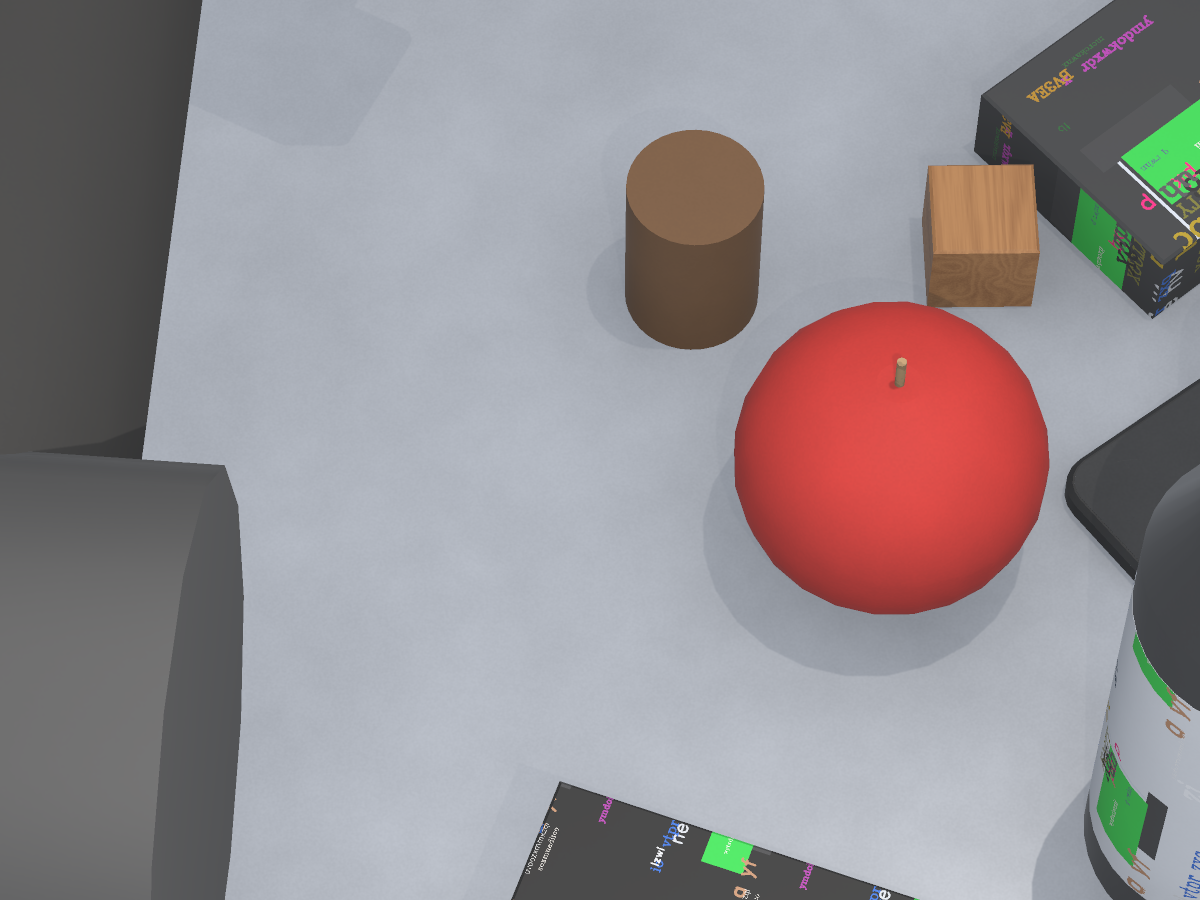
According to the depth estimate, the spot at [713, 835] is 1058 mm from the camera.
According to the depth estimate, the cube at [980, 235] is 1195 mm from the camera.
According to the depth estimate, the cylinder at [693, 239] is 1166 mm from the camera.
